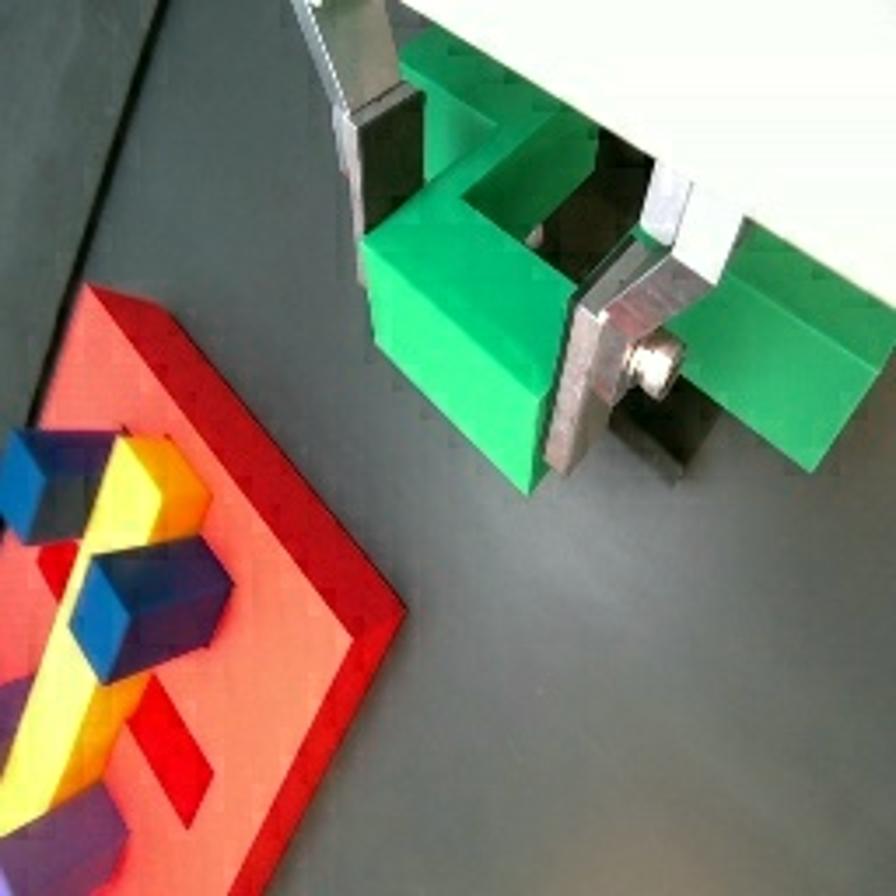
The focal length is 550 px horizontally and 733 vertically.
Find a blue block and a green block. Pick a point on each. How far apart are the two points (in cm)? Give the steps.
Blue block: at (138, 607), depth ≈ 22.6 cm
Green block: at (470, 316), depth ≈ 14.4 cm
Gap across the image ≈ 15.3 cm
Depth gap = 22.6 − 14.4 = 8.2 cm
Distance = √(gap across the image² + depth gap²) = √(15.3² + 8.2²) = 17.4 cm
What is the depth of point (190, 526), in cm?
27.5
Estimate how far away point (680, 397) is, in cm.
22.8
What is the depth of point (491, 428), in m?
0.151
